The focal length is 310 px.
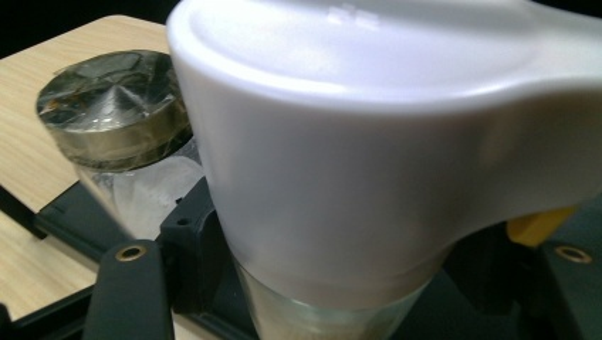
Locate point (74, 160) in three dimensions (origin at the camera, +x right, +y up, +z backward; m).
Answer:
(-0.079, 0.003, -0.107)

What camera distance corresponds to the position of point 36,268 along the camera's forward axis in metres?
0.172

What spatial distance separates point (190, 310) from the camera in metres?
0.075

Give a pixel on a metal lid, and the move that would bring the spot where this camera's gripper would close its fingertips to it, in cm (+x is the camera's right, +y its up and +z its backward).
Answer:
[112, 105], offset (-7.3, 2.9, 0.8)

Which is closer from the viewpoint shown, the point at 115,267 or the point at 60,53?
the point at 115,267

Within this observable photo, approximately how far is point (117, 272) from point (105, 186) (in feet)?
0.218

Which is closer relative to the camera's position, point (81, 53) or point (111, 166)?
point (111, 166)

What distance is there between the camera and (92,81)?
11.3 cm

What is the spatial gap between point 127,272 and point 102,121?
6.3 centimetres

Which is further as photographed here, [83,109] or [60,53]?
[60,53]

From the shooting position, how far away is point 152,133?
106 mm

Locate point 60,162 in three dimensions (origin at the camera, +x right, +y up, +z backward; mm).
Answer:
(-178, 6, -227)

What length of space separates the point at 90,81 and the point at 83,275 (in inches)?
4.51

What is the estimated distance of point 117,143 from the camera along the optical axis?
10.2cm

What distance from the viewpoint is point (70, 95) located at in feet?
0.356

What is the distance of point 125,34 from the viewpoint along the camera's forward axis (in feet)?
1.210

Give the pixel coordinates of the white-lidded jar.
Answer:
(369, 142)

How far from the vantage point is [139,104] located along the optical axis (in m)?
0.106
